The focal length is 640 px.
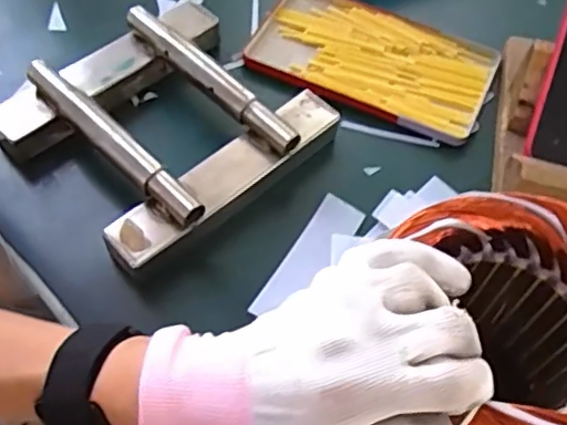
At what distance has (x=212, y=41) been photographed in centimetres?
54.5

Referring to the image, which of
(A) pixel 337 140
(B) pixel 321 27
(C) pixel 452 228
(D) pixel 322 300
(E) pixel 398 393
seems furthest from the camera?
(B) pixel 321 27

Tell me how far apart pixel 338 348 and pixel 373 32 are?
1.263 ft

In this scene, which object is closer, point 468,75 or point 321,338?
point 321,338

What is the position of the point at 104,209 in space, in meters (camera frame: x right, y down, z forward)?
(-0.132, -0.001, 0.472)

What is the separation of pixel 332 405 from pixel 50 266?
27.4cm

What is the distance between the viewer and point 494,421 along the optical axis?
0.805ft

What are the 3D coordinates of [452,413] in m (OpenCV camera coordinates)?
(0.064, 0.077, 0.236)

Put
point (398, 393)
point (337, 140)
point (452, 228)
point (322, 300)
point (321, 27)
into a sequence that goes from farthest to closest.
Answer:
point (321, 27), point (337, 140), point (452, 228), point (322, 300), point (398, 393)

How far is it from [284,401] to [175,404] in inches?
1.93

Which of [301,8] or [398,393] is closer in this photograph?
[398,393]

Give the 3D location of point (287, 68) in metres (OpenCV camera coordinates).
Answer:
(0.004, -0.120, 0.545)

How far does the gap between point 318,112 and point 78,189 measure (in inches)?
7.50

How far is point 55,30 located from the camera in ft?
1.818

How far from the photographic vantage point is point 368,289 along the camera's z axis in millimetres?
253

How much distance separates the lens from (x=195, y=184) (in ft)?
1.461

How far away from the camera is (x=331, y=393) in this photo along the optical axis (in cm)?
24.1

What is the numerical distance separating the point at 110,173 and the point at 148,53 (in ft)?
0.328

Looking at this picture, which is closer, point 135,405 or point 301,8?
point 135,405

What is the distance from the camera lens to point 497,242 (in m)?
0.319

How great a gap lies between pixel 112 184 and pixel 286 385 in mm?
284

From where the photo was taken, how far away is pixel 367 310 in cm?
24.9

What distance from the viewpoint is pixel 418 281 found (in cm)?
24.9
